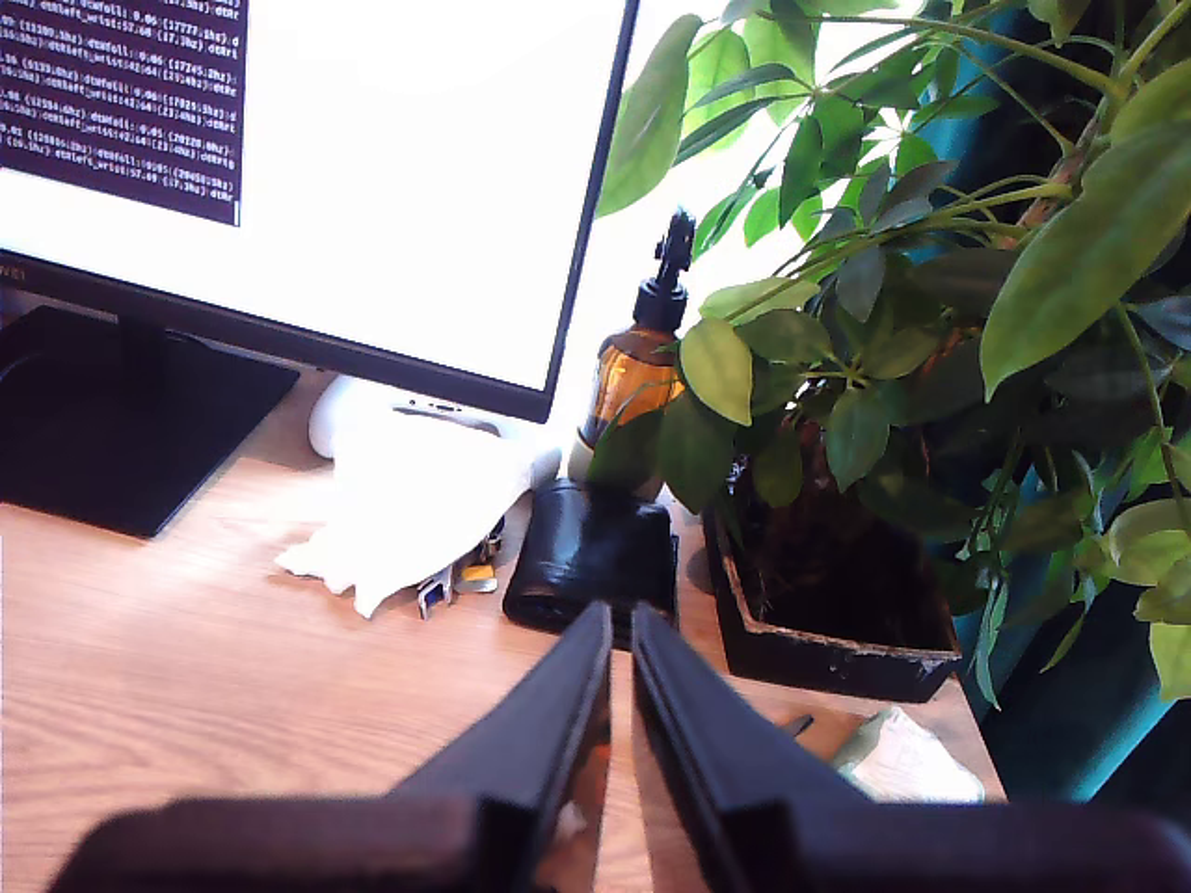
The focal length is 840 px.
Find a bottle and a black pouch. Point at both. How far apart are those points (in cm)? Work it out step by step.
Bottle: pixel (639, 382), depth ≈ 50.9 cm
Black pouch: pixel (598, 544), depth ≈ 49.4 cm
Gap in the image plane ≈ 9.9 cm
Depth gap = 50.9 − 49.4 = 1.5 cm
Straight-line distance = √(gap in the image plane² + depth gap²) = √(9.9² + 1.5²) = 10.0 cm
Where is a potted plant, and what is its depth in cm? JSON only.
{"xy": [957, 371], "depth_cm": 35.2}
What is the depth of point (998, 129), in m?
0.489
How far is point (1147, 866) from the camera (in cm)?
5.2
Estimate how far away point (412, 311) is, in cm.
40.2
